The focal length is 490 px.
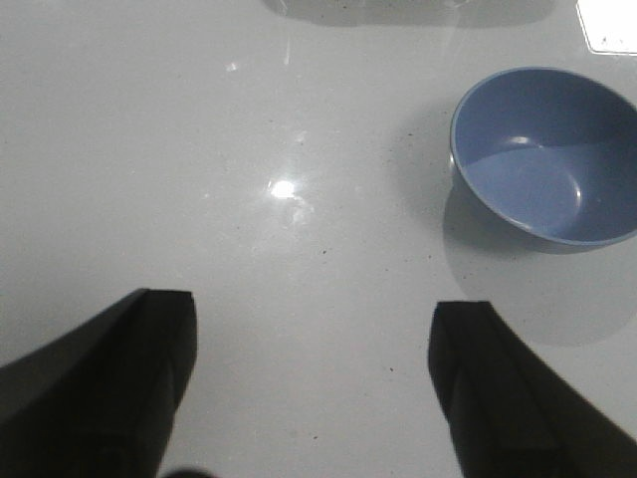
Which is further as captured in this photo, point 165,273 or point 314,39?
point 314,39

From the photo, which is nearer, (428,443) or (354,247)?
(428,443)

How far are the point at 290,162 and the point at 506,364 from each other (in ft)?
0.95

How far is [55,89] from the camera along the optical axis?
0.39 meters

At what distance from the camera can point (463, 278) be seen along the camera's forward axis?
32.5 cm

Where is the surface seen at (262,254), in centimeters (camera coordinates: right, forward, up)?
(-3.8, 32.8, -2.5)

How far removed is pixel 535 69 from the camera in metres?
0.34

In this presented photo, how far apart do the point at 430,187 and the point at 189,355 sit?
0.28m

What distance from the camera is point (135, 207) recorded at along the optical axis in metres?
0.34

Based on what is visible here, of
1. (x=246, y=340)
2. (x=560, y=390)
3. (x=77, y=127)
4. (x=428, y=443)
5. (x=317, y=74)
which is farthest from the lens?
(x=317, y=74)

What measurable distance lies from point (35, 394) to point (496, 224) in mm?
272

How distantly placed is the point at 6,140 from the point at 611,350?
17.39 inches

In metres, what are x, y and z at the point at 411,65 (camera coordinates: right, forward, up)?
(0.078, 0.413, 0.128)

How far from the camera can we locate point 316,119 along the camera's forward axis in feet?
1.26

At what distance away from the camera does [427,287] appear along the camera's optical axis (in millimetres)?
321

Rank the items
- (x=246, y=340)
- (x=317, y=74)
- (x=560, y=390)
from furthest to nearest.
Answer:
(x=317, y=74) > (x=246, y=340) > (x=560, y=390)

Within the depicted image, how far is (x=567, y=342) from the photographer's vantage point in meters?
0.31

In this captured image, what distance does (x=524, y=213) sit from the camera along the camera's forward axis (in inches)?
13.70

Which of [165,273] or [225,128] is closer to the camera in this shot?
[165,273]

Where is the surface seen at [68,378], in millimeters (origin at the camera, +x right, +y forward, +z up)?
(-38, 75, -25)

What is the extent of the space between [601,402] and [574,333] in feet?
0.14

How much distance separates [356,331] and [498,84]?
0.637 ft

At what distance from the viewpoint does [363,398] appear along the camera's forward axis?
288mm
